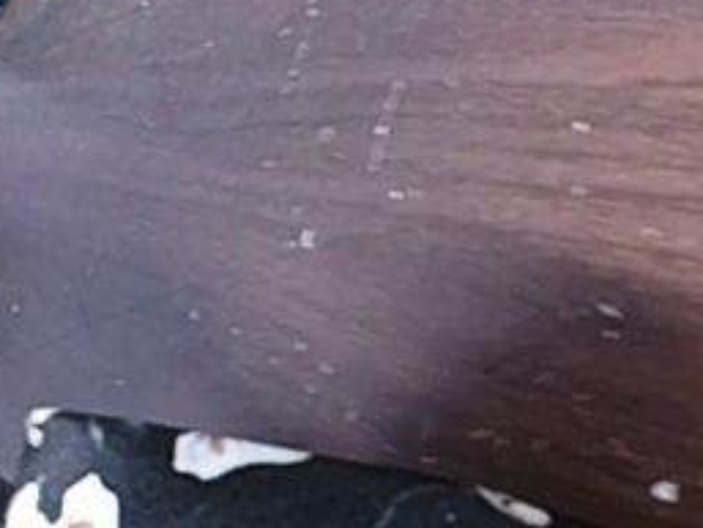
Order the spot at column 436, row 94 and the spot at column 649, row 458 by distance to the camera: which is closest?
spot at column 649, row 458

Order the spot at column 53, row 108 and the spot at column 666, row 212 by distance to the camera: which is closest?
spot at column 666, row 212

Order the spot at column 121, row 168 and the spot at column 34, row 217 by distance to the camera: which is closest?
spot at column 121, row 168

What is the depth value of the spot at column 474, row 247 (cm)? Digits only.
15.0

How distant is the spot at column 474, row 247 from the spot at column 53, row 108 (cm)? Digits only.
21.3

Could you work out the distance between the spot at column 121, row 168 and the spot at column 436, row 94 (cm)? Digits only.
12.1

